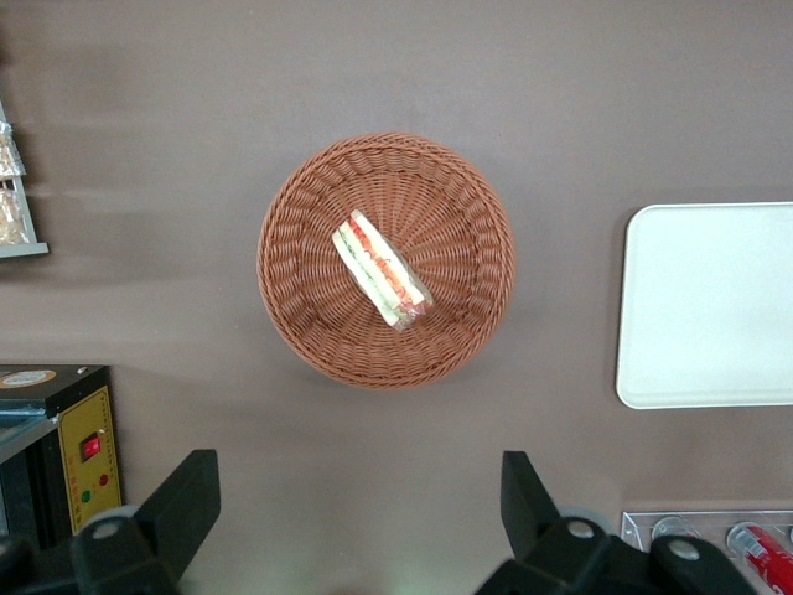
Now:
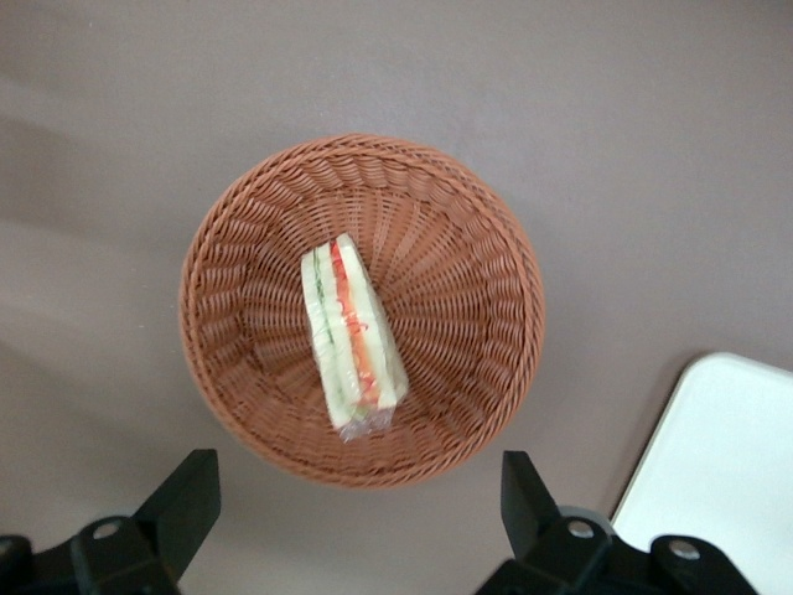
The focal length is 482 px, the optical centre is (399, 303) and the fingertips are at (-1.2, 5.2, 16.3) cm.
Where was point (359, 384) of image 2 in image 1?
[396, 295]
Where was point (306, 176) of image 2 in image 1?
[317, 180]
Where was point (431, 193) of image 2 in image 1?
[403, 163]
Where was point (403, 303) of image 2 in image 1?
[410, 244]
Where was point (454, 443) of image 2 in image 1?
[477, 329]
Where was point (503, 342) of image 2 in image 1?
[488, 248]
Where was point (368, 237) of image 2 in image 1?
[371, 207]
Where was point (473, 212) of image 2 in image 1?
[435, 164]
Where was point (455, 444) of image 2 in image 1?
[478, 329]
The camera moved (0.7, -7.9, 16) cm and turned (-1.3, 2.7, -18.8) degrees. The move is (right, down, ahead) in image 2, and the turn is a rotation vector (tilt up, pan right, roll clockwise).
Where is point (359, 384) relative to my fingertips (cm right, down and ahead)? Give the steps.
In image 1: (396, 295)
Lens distortion: small
Corrected for the turn = (396, 295) rotated by (1.3, -2.7, 18.8) degrees = (378, 280)
Disparity in y = 280 - 384 = -104 px
Pixels from centre = 280 - 303 = -23 px
Depth = (focal length * move down - pixels from centre * move ahead) / disparity = (482 * (-7.9) - (-23) * 16) / (-104) = (-3807.8 - (-368)) / (-104) = -3439.8 / (-104) = 33.1 cm
Right of the camera = (x - centre x) * depth / focal length = (359 - 399) * 33.1 / 482 = -2.7 cm
Down from the camera = (y - centre y) * depth / focal length = (384 - 303) * 33.1 / 482 = 5.6 cm
From the fingertips = (right, down, depth) - fingertips = (-2.7, 5.6, 33.1) - (-1.2, 5.2, 16.3) = (-1.5, 0.4, 16.8) cm
Between the fingers? no
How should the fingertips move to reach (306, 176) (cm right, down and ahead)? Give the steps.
In image 1: (317, 180)
Lens distortion: small
Corrected for the turn = (317, 180) rotated by (1.3, -2.7, 18.8) degrees = (340, 144)
Disparity in x = 340 - 306 = 34 px
Pixels from centre = 340 - 399 = -59 px
Depth = (focal length * move right - pixels from centre * move ahead) / disparity = (482 * 0.7 - (-59) * 16) / 34 = (337.4 - (-944)) / 34 = 1281.4 / 34 = 37.7 cm
Right of the camera = (x - centre x) * depth / focal length = (306 - 399) * 37.7 / 482 = -7.3 cm
Down from the camera = (y - centre y) * depth / focal length = (176 - 303) * 37.7 / 482 = -9.9 cm
From the fingertips = (right, down, depth) - fingertips = (-7.3, -9.9, 37.7) - (-1.2, 5.2, 16.3) = (-6.1, -15.1, 21.4) cm
Between the fingers? no
